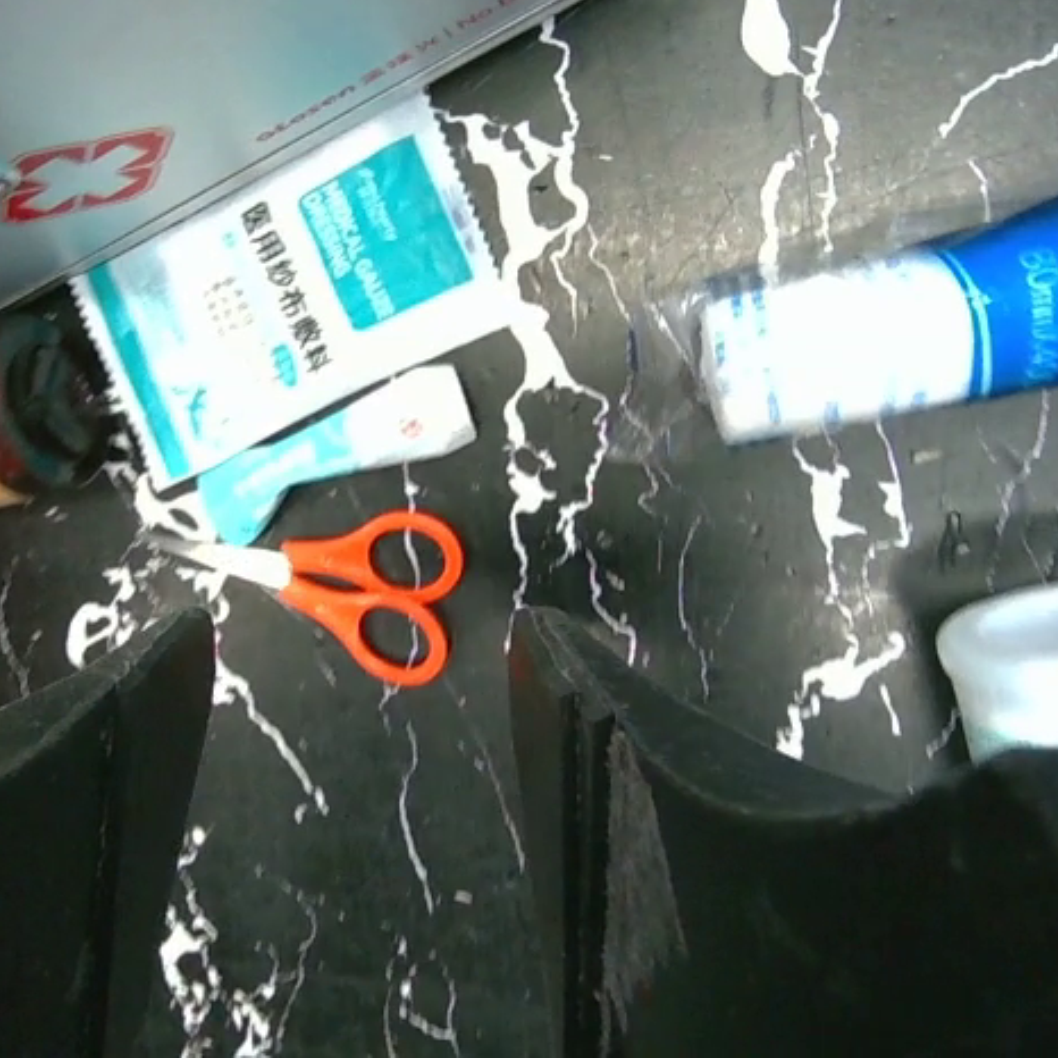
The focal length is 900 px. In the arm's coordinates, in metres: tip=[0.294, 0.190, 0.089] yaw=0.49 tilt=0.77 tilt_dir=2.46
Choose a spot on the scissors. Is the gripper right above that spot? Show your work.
Scissors: at (294, 568)
Spot straight below the gripper: (472, 540)
Offset right in the image ≈ -0.046 m
Offset up in the image ≈ -0.010 m
Image right, in the arm's axes = (cos(yaw), sin(yaw)) = (cos(0.49), sin(0.49)) = (0.882, 0.471)
Image up, in the arm's axes = (-sin(yaw), cos(yaw)) = (-0.471, 0.882)
Move = offset right × image right + offset up × image up = -0.046 × (0.882, 0.471) + (-0.010) × (-0.471, 0.882) = (-0.036, -0.030) m
Goal = tip + move = (0.294, 0.190) + (-0.036, -0.030) = (0.258, 0.160) m
Distance to move = √((-0.036)² + (-0.030)²) = 0.047 m
Lined up (within 0.02 m)? 0.047 ≥ 0.02, so no
